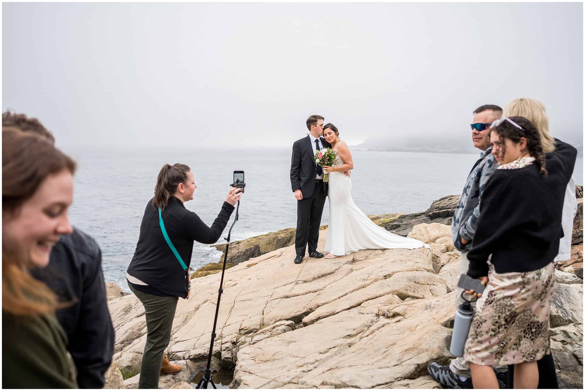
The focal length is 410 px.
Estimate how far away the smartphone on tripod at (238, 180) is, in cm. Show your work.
Edge pixels: (243, 170), (243, 192)
Real span ≈ 26.3 cm
Apparent span = 192 - 170 = 22 px
Distance from the camera = focal length * real span / apparent span = 410 * 26.3 / 22 = 490.1 cm
